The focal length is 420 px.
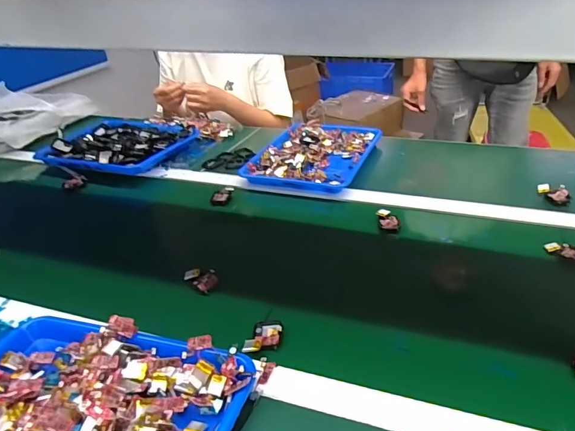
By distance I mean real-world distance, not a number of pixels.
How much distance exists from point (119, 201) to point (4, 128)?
38.9 cm

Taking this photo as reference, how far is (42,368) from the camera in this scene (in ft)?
1.750

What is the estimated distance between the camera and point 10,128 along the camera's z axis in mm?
1128

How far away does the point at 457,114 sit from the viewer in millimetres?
1308

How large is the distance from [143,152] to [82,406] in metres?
0.613

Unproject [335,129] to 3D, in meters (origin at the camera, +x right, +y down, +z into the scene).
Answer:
(0.124, -0.213, 1.039)

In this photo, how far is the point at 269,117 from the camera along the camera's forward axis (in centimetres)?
122.0

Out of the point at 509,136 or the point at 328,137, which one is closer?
the point at 328,137

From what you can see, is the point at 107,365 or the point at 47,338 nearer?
the point at 107,365

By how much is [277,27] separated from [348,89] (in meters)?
2.378

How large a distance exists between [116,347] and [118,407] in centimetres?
9.1

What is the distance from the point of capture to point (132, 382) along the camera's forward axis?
0.485 metres

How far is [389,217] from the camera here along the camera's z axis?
72.6 cm

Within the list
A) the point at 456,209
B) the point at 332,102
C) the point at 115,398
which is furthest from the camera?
the point at 332,102

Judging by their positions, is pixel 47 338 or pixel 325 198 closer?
pixel 47 338

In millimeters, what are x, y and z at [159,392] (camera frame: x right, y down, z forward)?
(-135, 193, 476)

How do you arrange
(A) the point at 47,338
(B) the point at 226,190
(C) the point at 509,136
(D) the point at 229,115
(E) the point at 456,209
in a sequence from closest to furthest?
(A) the point at 47,338, (E) the point at 456,209, (B) the point at 226,190, (D) the point at 229,115, (C) the point at 509,136

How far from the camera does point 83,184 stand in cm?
97.3

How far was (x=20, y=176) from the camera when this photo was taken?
3.898 ft

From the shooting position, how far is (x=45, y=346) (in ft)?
1.937

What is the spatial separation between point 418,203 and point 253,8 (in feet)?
1.872

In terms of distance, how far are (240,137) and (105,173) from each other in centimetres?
32.5

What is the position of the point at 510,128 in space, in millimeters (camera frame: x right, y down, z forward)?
(736, -287, 1301)
